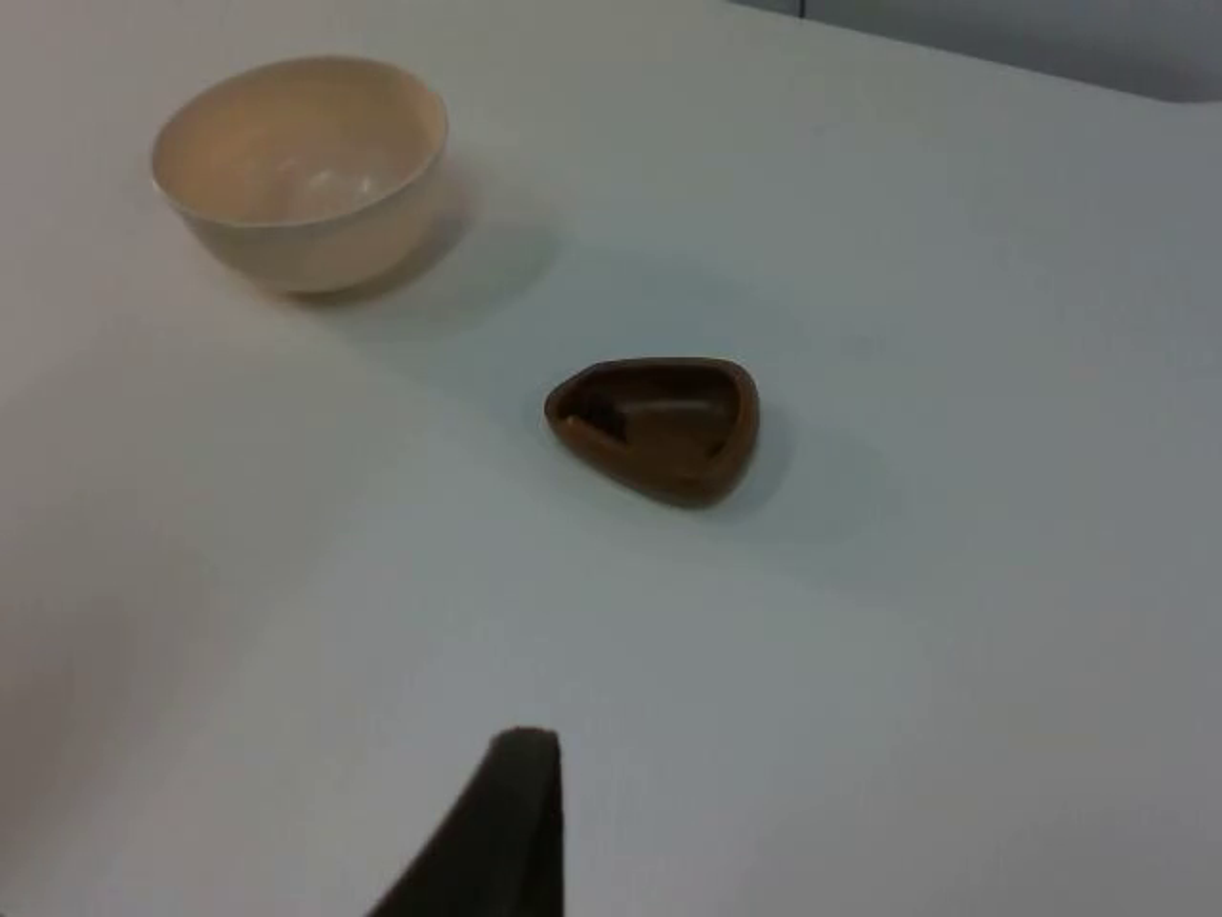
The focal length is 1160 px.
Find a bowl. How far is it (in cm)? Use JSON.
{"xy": [302, 172], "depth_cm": 64.3}
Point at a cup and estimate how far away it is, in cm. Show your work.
Pixel: (653, 426)
Edges: (552, 432), (757, 432)
Apparent span = 757 − 552 = 205 px
Real span ≈ 9.0 cm
Distance = focal length × real span / apparent span = 1160 × 9.0 / 205 = 50.9 cm
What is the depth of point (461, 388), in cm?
55.3
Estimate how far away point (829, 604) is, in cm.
46.1
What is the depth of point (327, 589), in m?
0.479
